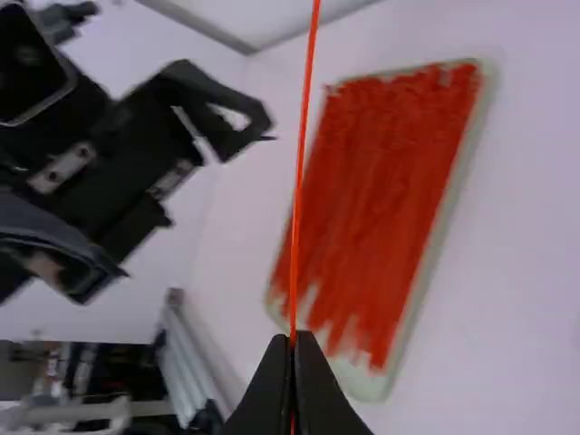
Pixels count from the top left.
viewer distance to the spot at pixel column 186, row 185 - 87 cm.
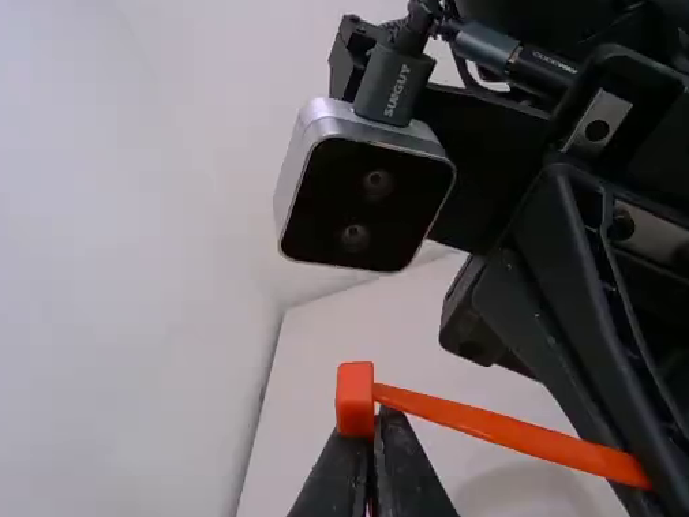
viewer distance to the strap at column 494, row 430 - 9 cm.
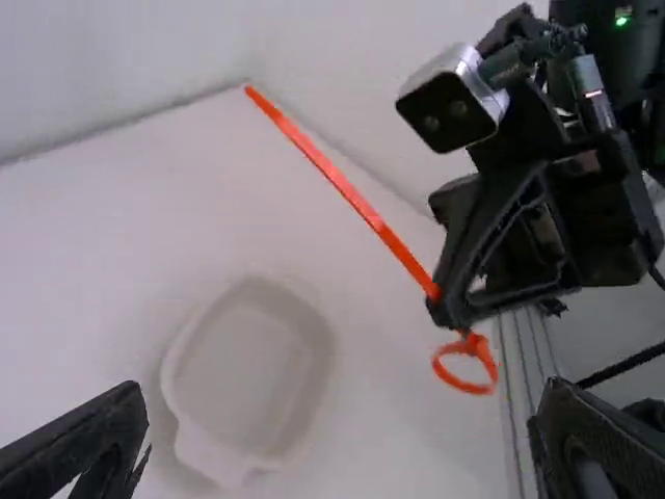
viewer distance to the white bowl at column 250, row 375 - 40 cm.
